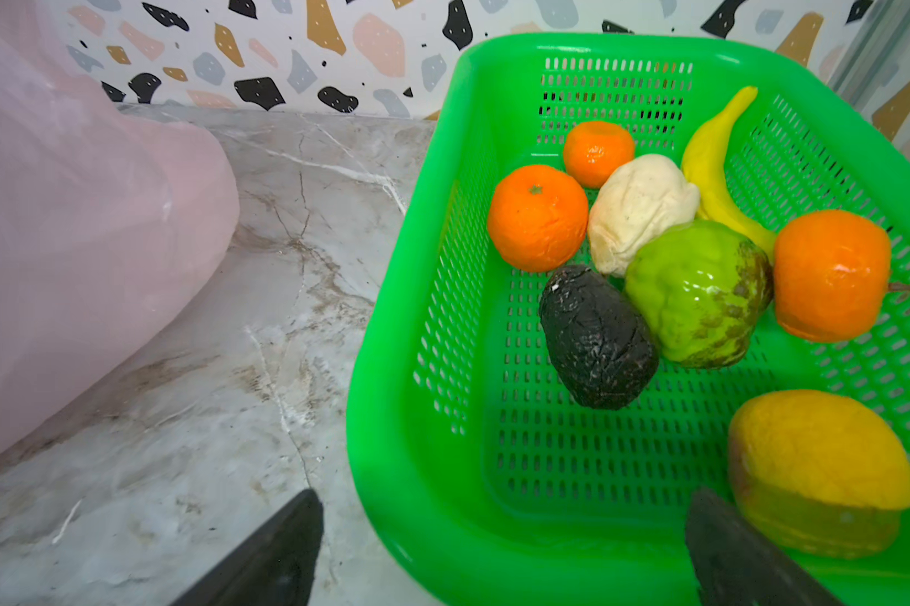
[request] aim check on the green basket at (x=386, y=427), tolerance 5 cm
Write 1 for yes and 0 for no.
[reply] 1
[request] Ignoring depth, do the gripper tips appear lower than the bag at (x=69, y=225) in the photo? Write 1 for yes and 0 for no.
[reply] 1.
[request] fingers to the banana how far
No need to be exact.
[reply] Something like 32 cm.
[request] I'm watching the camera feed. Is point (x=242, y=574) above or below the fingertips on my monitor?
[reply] Point (x=242, y=574) appears below the fingertips in the picture.
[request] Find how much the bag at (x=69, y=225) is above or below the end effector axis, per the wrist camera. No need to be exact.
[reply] Move 4 cm up.
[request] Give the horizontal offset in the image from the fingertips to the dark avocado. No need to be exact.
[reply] It's 4 cm right.
